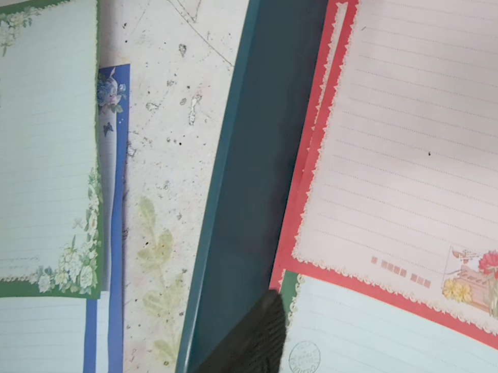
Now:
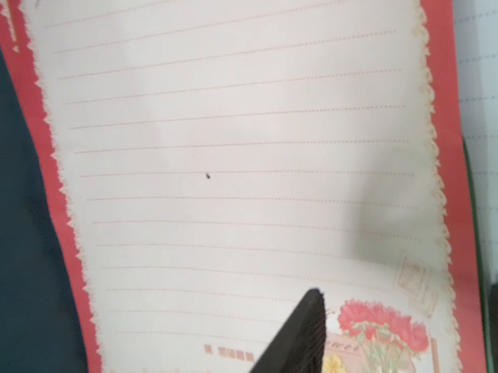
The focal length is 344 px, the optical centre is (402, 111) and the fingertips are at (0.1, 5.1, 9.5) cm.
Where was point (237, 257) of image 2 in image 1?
[426, 206]
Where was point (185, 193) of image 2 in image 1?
[408, 158]
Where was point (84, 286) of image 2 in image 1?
[307, 191]
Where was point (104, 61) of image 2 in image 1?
[388, 71]
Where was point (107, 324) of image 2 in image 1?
[310, 221]
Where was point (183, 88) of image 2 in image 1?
[435, 103]
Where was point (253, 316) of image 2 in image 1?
[418, 246]
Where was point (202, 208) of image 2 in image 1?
[415, 171]
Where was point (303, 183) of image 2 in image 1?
[490, 176]
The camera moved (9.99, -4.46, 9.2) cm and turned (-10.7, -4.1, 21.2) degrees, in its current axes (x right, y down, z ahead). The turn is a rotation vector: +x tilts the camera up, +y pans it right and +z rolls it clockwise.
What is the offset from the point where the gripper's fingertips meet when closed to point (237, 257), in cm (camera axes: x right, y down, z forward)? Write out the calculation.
Match in image 1: (426, 206)
Lens distortion: small
With the camera's turn undone = (426, 206) rotated by (10.7, 4.1, -21.2) degrees = (470, 122)
Disparity in x = 470 - 237 = 233 px
Pixels from centre = 470 - 402 = 68 px
Depth = (focal length * move right - pixels from centre * move ahead) / disparity = (344 * 9.99 - 68 * 9.2) / 233 = (3436.56 - 625.6) / 233 = 2810.96 / 233 = 12.1 cm
Right of the camera: about -5.8 cm
Down from the camera: about 4.8 cm
From the fingertips = (right, down, depth) - fingertips = (-5.8, 4.8, 12.1) - (0.1, 5.1, 9.5) = (-5.9, -0.3, 2.6) cm
Would the fingertips close on that exact spot? no
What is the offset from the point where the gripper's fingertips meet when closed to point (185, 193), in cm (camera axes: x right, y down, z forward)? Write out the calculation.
Match in image 1: (408, 158)
Lens distortion: small
With the camera's turn undone = (408, 158) rotated by (10.7, 4.1, -21.2) degrees = (437, 85)
Disparity in x = 437 - 185 = 252 px
Pixels from centre = 437 - 402 = 35 px
Depth = (focal length * move right - pixels from centre * move ahead) / disparity = (344 * 9.99 - 35 * 9.2) / 252 = (3436.56 - 322) / 252 = 3114.56 / 252 = 12.4 cm
Right of the camera: about -7.8 cm
Down from the camera: about 2.8 cm
From the fingertips = (right, down, depth) - fingertips = (-7.8, 2.8, 12.4) - (0.1, 5.1, 9.5) = (-7.9, -2.3, 2.9) cm
Would the fingertips close on that exact spot? no
